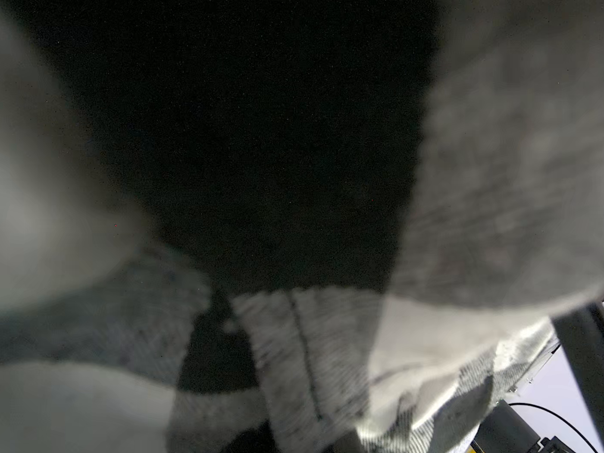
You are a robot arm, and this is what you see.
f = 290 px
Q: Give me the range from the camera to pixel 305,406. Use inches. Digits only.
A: 2.7
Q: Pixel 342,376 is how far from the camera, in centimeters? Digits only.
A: 7.2
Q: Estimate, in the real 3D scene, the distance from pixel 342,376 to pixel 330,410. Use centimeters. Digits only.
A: 0.8
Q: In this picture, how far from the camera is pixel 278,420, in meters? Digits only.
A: 0.067
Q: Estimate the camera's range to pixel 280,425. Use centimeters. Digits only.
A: 6.7
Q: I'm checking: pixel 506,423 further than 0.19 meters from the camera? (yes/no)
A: Yes
